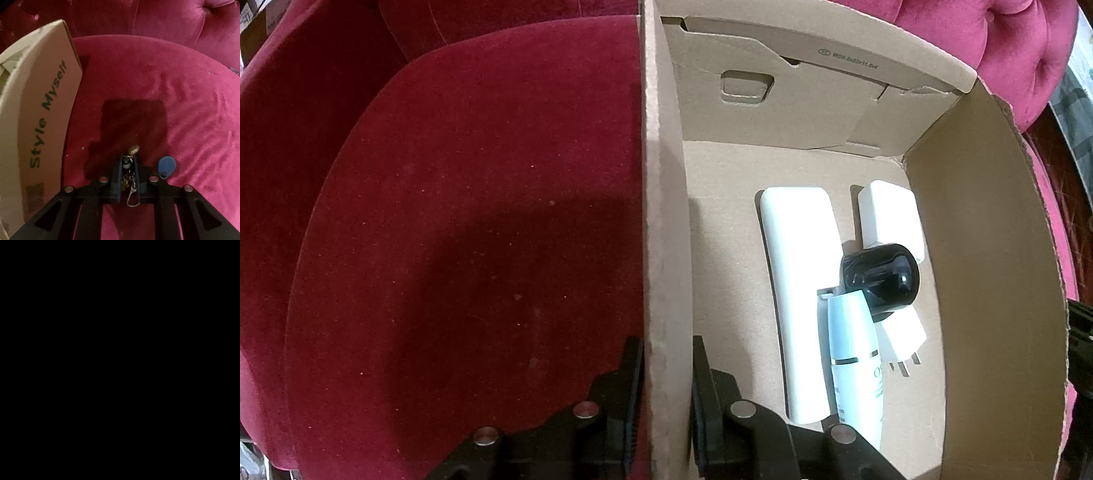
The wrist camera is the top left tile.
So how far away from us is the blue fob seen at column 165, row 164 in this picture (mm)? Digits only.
132
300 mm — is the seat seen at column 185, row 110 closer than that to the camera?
Yes
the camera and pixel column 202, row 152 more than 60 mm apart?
Yes
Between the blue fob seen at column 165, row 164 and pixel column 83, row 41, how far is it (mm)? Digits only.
332
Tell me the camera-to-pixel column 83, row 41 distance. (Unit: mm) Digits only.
243
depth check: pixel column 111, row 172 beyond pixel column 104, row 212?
No
